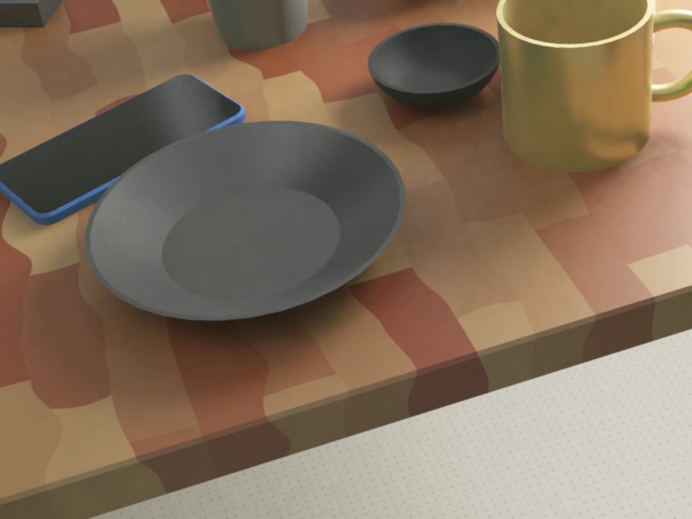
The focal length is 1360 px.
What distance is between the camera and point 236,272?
28.35 inches

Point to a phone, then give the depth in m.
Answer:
(111, 147), 0.821 m

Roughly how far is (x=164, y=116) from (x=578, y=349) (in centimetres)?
31.1

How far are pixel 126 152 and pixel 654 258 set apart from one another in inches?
12.56

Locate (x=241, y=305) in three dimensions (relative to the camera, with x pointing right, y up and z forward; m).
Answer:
(-0.053, -0.023, 0.692)

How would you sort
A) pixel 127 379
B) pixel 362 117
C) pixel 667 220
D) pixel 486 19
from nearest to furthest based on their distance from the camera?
pixel 127 379 → pixel 667 220 → pixel 362 117 → pixel 486 19

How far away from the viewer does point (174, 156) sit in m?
0.783

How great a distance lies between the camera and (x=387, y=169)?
74.3 centimetres

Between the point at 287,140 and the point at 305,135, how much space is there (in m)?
0.011

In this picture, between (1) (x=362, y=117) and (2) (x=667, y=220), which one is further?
(1) (x=362, y=117)

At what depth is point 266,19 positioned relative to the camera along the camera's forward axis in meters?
0.888

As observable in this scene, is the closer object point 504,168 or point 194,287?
point 194,287

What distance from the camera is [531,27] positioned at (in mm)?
785

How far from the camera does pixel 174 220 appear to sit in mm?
762

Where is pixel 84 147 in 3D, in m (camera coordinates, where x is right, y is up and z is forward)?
(-0.158, 0.068, 0.825)

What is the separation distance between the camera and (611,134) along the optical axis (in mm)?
744

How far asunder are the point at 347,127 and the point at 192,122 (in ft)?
0.313

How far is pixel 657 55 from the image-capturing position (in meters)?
0.840
